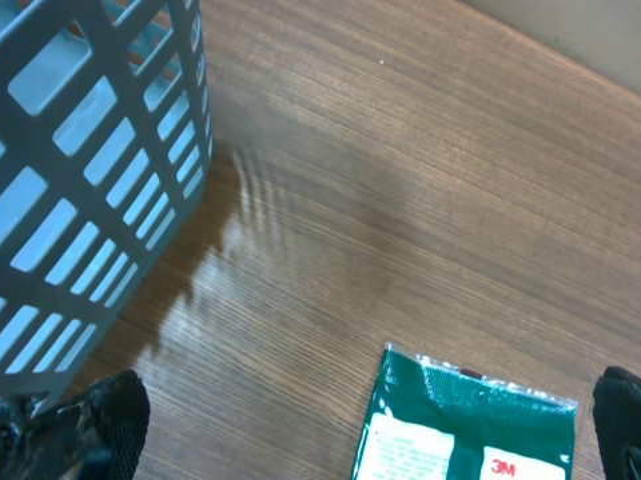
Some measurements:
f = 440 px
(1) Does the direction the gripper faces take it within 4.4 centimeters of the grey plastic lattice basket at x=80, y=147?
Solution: No
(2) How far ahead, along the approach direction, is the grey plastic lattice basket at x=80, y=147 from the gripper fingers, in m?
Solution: 0.072 meters
